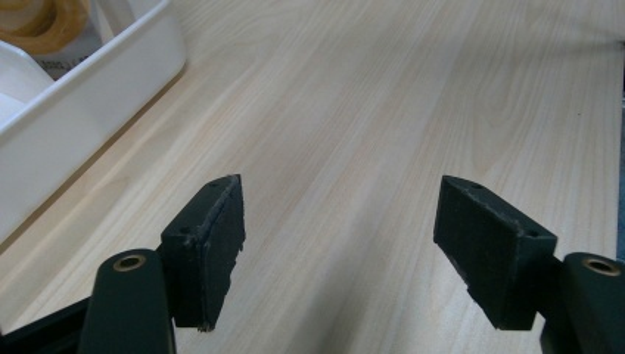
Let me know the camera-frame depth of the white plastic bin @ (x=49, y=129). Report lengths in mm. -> 142
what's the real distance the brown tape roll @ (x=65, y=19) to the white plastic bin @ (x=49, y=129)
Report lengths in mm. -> 56
